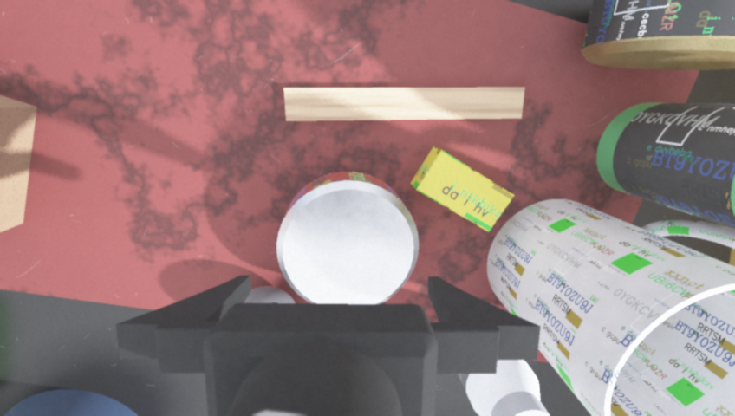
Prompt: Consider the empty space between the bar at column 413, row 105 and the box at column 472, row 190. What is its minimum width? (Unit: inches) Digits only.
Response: 0.7

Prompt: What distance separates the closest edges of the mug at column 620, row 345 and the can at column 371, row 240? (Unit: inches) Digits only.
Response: 2.4

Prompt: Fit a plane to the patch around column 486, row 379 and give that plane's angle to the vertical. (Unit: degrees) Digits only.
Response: 25

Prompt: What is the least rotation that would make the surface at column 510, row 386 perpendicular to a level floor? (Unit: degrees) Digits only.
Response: 26

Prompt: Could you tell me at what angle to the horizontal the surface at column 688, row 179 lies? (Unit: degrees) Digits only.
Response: 90

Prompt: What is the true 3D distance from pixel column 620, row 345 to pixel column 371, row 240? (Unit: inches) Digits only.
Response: 4.9

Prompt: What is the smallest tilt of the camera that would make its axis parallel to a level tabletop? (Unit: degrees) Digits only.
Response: 72

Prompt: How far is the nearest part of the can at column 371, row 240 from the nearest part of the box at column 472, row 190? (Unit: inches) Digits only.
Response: 0.4

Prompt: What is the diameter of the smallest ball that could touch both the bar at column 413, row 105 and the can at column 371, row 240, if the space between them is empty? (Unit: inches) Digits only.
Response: 1.2

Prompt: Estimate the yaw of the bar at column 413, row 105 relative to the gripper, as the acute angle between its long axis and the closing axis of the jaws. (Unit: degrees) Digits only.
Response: 1

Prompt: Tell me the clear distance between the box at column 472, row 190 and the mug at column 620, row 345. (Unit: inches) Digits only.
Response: 0.7

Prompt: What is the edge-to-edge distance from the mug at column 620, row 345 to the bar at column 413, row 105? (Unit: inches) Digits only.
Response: 2.4

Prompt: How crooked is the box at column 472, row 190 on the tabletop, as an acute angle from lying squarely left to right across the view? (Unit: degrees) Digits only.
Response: 31

